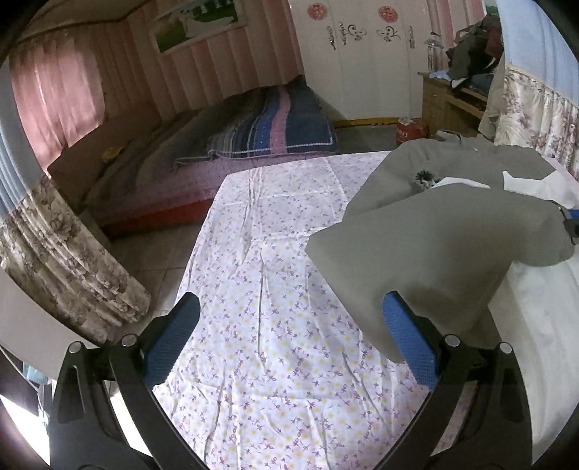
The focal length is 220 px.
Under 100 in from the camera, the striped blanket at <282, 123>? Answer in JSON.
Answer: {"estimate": true}
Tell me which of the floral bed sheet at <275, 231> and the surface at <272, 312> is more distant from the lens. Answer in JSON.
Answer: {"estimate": "floral bed sheet at <275, 231>"}
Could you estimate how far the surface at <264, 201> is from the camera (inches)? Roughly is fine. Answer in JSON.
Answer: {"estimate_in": 13}
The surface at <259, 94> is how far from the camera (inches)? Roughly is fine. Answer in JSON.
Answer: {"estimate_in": 82}
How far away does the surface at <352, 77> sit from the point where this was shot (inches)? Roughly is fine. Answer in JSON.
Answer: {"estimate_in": 75}
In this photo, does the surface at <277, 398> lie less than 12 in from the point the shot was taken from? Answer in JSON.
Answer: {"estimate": true}
